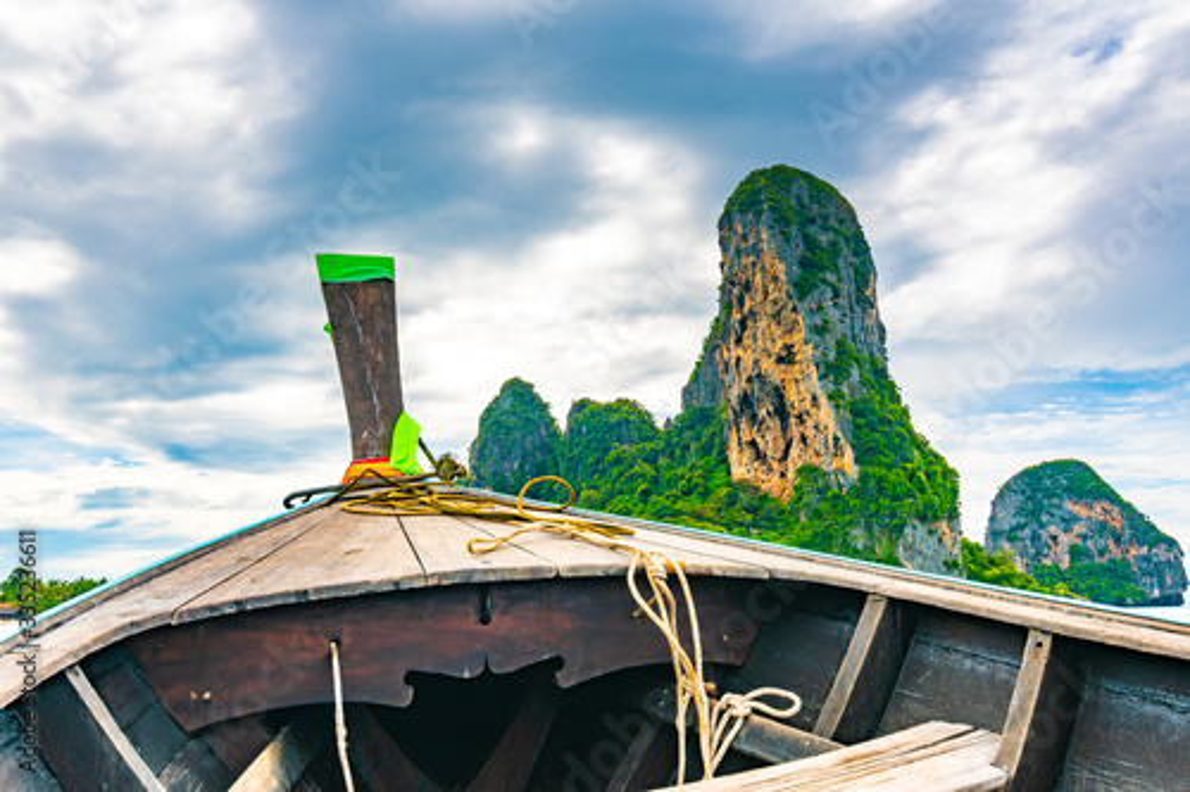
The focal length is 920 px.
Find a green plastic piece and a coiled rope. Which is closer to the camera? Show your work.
Green plastic piece: at (353, 267), depth ≈ 300.1 cm
Coiled rope: at (653, 605), depth ≈ 188.3 cm
Depths: 188.3 < 300.1
Answer: coiled rope
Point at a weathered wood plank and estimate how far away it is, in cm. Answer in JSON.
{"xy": [412, 645], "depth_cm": 170.7}
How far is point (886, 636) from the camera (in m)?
1.872
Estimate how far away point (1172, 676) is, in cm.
157.7
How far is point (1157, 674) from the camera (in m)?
1.596
